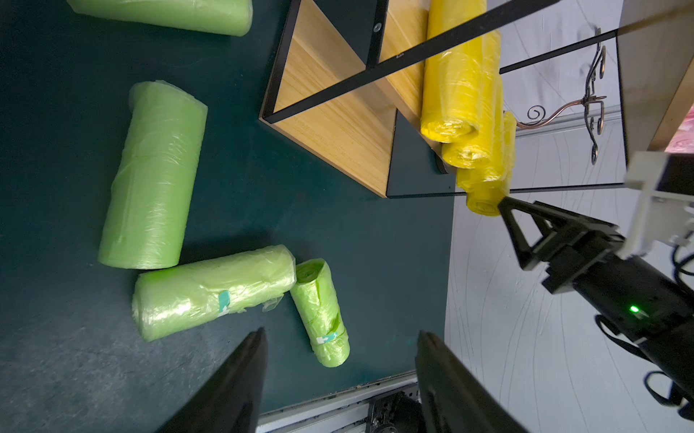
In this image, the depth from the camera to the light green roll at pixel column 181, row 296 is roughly 20 centimeters.
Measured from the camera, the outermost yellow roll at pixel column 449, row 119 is 20 centimeters away.
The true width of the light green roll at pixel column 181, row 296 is 5 centimeters.
